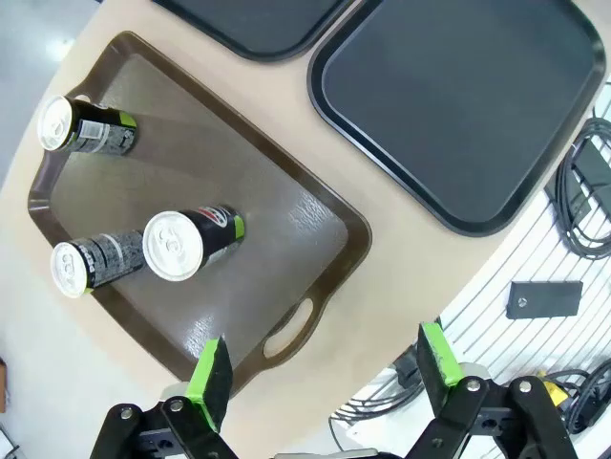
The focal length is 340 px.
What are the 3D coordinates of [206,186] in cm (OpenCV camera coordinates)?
(-11.4, -6.4, 35.5)

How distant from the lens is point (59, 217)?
15.07 inches

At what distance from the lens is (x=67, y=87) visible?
0.349 m

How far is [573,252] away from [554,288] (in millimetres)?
70

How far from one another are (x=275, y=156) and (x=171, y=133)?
124 millimetres

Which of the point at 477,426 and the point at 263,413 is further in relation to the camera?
the point at 263,413

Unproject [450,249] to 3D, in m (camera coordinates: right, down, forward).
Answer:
(0.146, 0.002, 0.345)

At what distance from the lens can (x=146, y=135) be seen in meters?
0.350

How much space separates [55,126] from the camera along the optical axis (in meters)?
0.239

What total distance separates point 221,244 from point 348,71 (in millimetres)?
213

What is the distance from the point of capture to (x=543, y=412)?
72 millimetres

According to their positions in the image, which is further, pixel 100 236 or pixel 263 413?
pixel 263 413

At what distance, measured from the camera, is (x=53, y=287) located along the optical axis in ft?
1.332

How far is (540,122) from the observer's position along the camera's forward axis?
30.9 centimetres

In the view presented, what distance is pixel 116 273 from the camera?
309mm

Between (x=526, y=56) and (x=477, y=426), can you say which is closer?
(x=477, y=426)

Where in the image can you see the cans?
[192, 244]

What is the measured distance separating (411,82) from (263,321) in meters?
0.303
